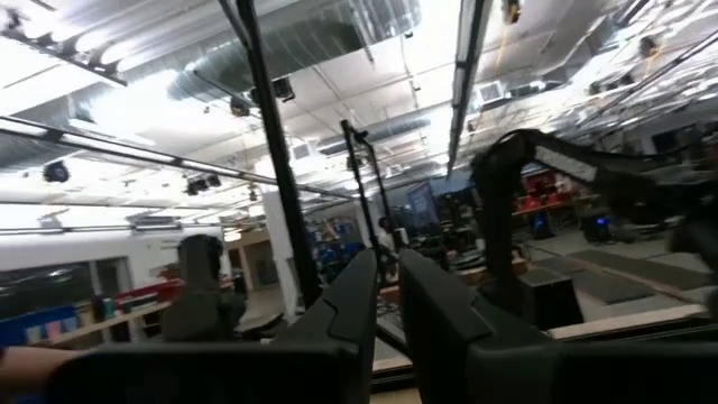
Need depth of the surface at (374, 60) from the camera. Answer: 3.75 metres.
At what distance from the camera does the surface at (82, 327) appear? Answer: 2.98 metres.
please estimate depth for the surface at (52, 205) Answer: 4.77 metres.
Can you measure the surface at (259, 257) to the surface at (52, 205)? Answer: 2.77 metres.
